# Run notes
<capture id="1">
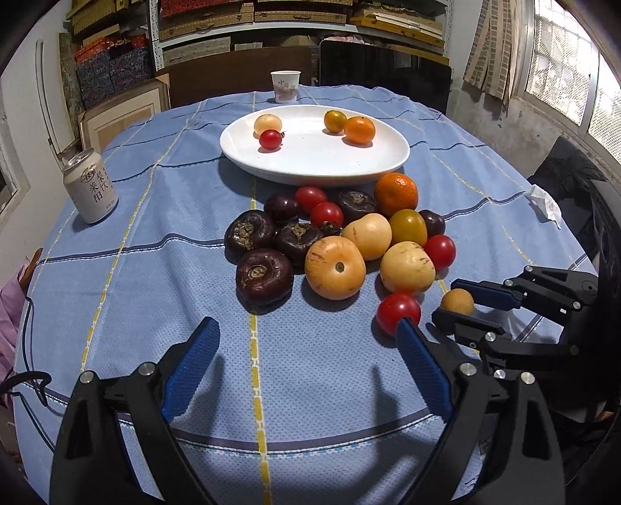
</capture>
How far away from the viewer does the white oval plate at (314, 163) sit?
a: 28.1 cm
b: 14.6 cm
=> a: 28.1 cm
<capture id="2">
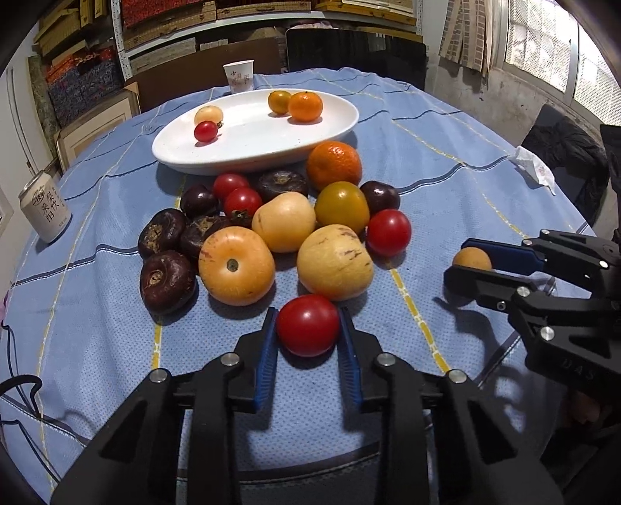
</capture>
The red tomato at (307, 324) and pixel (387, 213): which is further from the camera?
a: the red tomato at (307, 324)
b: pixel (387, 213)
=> b: pixel (387, 213)
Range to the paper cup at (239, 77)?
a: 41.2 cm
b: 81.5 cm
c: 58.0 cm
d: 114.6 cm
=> a: 41.2 cm
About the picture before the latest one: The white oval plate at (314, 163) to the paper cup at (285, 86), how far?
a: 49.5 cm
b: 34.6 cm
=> b: 34.6 cm
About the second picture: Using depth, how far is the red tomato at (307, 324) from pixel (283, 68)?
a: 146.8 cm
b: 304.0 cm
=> a: 146.8 cm
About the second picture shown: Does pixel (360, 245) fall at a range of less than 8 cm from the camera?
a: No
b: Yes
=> a: No
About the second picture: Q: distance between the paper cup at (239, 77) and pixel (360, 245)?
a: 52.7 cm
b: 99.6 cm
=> a: 52.7 cm
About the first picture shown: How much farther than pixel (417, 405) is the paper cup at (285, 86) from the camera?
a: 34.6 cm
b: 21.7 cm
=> a: 34.6 cm
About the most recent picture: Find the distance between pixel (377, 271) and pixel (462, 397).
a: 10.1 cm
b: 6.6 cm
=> a: 10.1 cm
